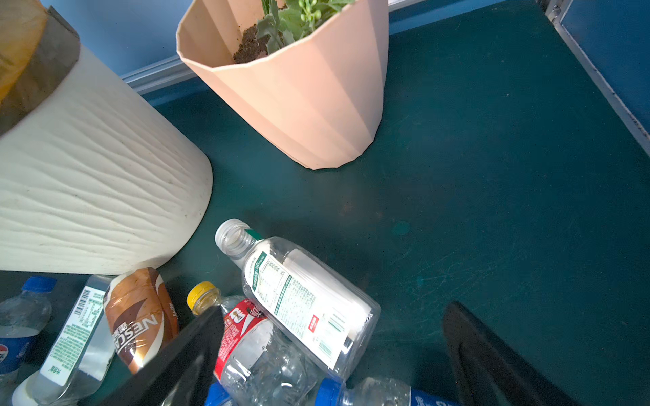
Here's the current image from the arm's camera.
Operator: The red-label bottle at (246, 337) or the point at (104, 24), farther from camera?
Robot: The point at (104, 24)
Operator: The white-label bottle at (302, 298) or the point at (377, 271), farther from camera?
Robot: The point at (377, 271)
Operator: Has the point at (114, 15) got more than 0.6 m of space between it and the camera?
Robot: Nope
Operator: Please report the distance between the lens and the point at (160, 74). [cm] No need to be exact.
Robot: ~41 cm
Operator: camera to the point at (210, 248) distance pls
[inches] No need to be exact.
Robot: ~13 in
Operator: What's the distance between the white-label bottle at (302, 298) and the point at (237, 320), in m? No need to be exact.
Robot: ~0.07 m
